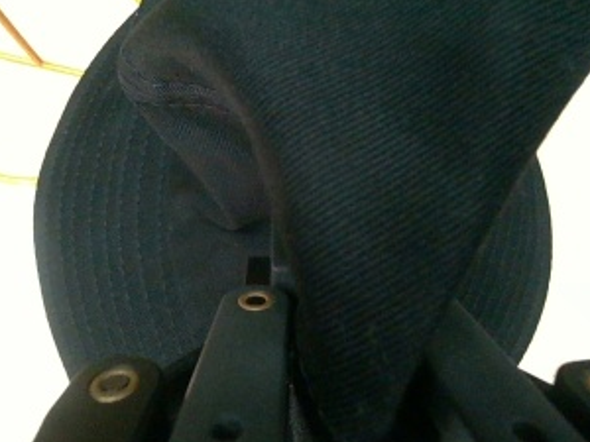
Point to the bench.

I don't see the bench anywhere in the frame.

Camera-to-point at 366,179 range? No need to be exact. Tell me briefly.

Its depth is about 7 centimeters.

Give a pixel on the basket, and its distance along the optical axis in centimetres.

No basket in view, so I can't say.

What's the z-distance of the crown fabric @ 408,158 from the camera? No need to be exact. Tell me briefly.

Depth: 7 centimeters.

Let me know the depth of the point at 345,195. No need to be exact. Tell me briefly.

It's roughly 7 centimeters from the lens.

